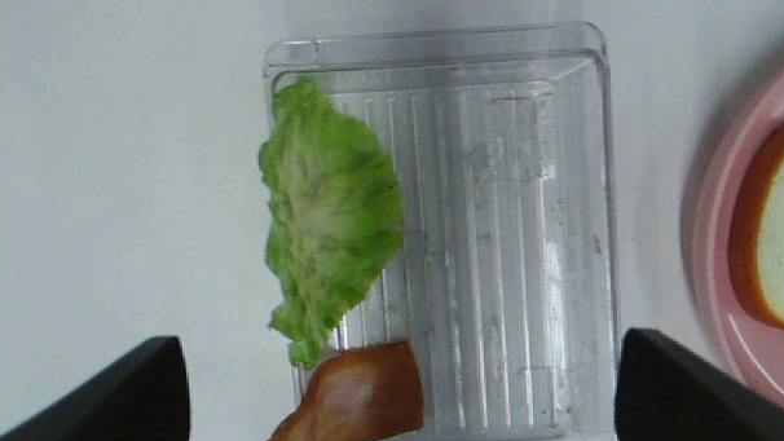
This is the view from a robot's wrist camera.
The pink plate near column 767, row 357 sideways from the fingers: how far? Right 17.9 centimeters.
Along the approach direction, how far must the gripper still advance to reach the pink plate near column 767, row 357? 16.1 centimeters.
